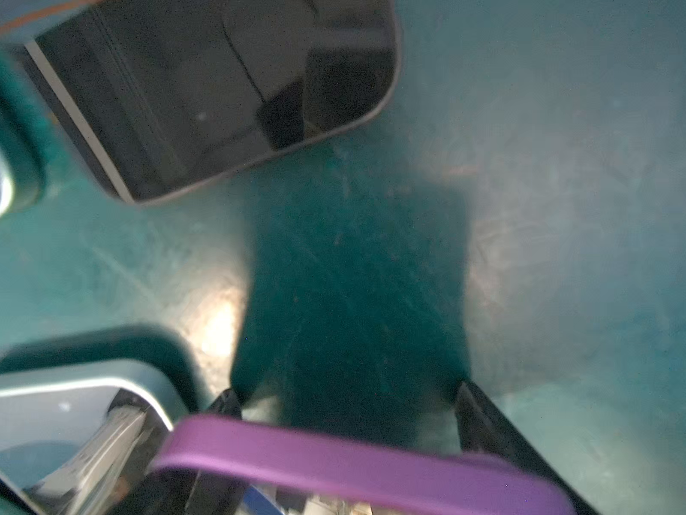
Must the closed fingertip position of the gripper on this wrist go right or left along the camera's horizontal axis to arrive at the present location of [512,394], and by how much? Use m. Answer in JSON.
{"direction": "right", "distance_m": 0.056}

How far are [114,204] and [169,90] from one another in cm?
3.2

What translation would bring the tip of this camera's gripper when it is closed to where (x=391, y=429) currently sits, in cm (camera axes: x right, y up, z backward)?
(1.8, -1.2, -0.8)

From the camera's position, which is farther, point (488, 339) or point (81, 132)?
point (488, 339)

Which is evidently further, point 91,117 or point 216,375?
point 216,375

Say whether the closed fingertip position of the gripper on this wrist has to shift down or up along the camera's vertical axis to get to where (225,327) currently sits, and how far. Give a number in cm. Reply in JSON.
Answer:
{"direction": "up", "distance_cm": 2.4}

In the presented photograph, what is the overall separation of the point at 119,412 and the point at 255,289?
0.208ft

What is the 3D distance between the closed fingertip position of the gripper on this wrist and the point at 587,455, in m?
0.09

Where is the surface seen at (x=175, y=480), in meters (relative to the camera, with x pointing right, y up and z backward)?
(-0.036, -0.044, -0.065)

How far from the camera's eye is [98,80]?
0.06 meters

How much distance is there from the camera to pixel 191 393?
100 millimetres

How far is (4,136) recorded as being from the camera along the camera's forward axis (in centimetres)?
6.0

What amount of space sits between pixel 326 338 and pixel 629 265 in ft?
0.27

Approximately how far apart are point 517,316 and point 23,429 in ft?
0.56

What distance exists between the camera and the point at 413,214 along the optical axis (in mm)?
70

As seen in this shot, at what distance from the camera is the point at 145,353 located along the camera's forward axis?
0.302 ft

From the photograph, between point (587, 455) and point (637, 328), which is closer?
point (637, 328)

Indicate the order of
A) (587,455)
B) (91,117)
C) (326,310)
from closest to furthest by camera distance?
(91,117)
(326,310)
(587,455)

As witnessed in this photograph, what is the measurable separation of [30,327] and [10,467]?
72 millimetres

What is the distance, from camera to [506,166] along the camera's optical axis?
65 mm

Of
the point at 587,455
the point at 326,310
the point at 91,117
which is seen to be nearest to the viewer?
the point at 91,117

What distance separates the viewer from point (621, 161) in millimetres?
64

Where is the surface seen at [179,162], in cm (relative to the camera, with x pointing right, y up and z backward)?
(-3.7, 2.0, -6.3)

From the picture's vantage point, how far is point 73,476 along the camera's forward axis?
0.318 feet

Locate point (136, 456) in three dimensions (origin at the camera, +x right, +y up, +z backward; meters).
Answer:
(-0.071, -0.064, -0.104)

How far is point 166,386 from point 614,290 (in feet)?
0.43

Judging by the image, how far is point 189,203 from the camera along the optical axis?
70 mm
